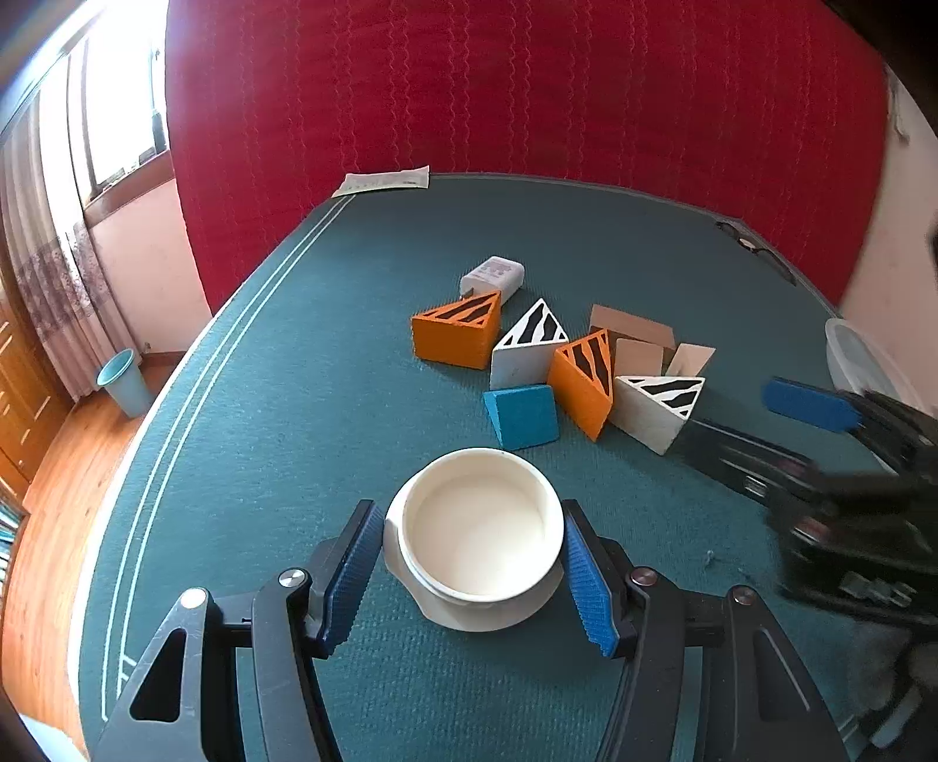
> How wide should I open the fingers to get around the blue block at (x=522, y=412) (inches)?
1.3
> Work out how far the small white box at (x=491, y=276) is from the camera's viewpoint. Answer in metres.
0.230
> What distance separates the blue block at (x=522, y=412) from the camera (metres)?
0.167
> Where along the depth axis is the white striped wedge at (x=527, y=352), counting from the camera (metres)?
0.175
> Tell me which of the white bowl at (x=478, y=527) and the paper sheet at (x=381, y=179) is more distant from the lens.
paper sheet
